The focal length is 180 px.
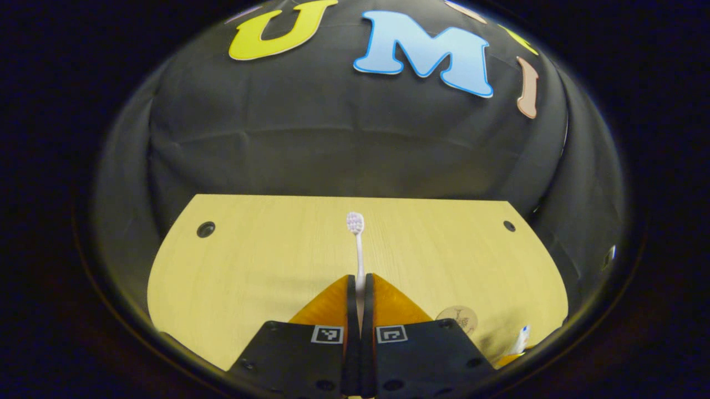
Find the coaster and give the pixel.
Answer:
(458, 318)

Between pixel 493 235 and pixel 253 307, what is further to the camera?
pixel 493 235

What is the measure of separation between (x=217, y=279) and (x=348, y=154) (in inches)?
19.03

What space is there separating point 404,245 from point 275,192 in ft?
1.43

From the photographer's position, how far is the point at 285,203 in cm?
45.1

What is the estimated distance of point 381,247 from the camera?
1.189 ft

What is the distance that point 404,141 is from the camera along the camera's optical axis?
0.47 m

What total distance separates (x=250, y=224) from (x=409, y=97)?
0.57 meters

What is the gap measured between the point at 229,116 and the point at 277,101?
7.04 inches

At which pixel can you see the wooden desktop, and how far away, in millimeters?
[249, 266], 281 millimeters

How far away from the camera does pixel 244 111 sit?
39.3cm

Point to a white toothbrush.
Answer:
(358, 244)

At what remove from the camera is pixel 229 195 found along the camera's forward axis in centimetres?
45.0

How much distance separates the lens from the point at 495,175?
0.53m

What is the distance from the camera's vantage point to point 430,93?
1.278 feet

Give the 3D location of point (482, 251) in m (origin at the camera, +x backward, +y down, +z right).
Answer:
(-0.361, 0.140, 0.328)

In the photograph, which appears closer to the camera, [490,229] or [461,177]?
[490,229]

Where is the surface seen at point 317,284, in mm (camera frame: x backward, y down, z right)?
(-278, 160, -68)

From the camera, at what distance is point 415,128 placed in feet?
1.49

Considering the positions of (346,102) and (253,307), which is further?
(346,102)
